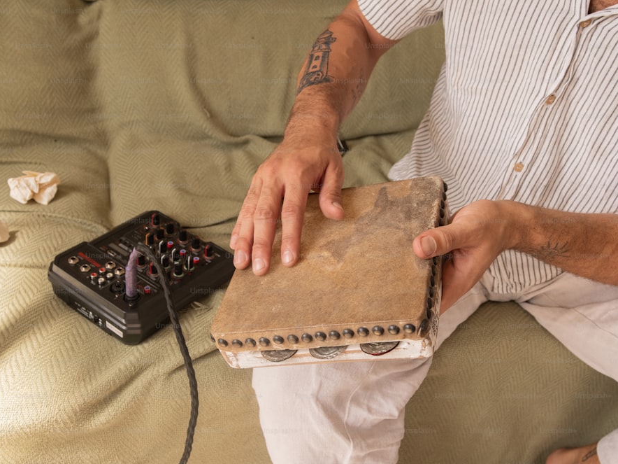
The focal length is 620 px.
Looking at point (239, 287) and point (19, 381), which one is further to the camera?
point (19, 381)

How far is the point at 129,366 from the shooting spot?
109cm

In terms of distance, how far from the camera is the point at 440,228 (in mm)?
804

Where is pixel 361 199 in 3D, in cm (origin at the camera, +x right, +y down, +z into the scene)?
(8, -5, 92)

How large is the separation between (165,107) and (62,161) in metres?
0.27

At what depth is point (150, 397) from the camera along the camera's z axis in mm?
1088

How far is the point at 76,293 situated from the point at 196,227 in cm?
32

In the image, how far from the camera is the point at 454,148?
3.94 feet

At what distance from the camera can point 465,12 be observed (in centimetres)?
111

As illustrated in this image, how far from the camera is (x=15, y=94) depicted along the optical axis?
1439mm

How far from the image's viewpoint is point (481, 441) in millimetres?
1216

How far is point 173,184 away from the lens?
1432 mm

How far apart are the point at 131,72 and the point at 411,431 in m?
1.04

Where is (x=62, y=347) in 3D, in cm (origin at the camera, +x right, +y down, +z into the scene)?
(-43, 20, 110)

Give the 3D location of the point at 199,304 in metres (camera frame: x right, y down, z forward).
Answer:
(-0.21, 0.14, 1.18)

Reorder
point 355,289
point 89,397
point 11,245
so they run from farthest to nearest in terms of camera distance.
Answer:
point 11,245, point 89,397, point 355,289

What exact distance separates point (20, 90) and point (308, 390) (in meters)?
1.00

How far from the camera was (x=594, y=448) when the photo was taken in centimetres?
118

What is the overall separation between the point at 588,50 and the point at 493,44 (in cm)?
16

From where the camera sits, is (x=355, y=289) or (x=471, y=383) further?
(x=471, y=383)

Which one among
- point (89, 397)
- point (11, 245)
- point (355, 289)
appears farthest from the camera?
point (11, 245)

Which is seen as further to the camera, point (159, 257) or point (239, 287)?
point (159, 257)

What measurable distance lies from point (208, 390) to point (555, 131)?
0.74 m
